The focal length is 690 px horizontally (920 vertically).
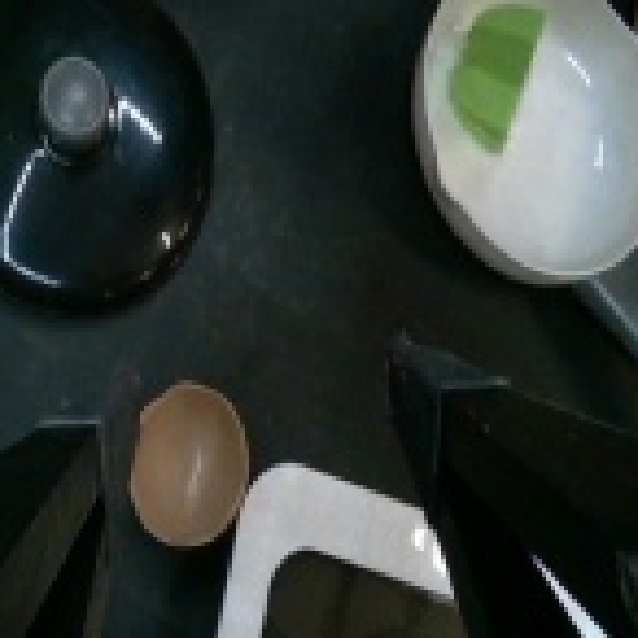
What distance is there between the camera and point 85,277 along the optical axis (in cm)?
26.3

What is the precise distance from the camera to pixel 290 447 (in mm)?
287

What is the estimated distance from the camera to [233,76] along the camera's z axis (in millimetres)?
310

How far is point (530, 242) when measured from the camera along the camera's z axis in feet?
1.039

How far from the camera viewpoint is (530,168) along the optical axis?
1.075 ft

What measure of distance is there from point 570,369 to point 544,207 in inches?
2.25

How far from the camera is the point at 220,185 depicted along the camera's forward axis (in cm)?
29.9

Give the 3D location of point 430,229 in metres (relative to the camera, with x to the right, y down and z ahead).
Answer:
(0.051, -0.031, 0.322)

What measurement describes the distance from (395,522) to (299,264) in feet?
0.299

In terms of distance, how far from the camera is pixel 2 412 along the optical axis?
25.8 centimetres

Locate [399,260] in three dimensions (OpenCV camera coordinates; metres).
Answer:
(0.036, -0.020, 0.315)

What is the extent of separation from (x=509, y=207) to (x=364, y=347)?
83 millimetres

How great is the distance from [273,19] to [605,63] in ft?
0.524

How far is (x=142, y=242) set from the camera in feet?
0.893

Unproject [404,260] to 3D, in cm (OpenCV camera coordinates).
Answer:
(3.8, -2.0, 31.6)

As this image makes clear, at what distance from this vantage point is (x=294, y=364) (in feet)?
0.964

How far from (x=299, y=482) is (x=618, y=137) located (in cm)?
19.7

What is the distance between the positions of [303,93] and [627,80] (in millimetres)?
153
